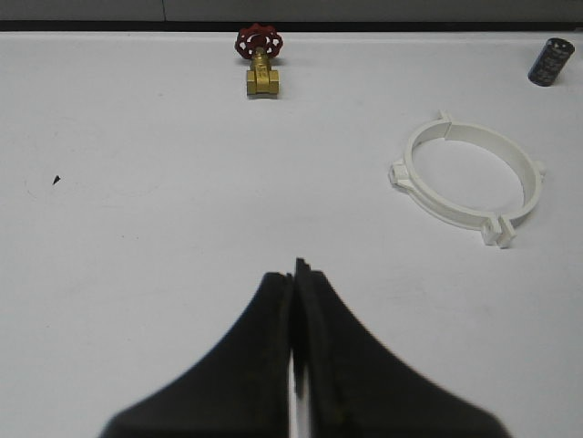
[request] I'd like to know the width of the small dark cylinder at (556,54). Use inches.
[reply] roughly 1.1 inches
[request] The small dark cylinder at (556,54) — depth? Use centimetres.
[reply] roughly 49.1 centimetres
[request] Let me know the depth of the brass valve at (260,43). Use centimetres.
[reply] roughly 49.3 centimetres
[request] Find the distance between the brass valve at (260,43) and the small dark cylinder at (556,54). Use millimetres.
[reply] roughly 323 millimetres
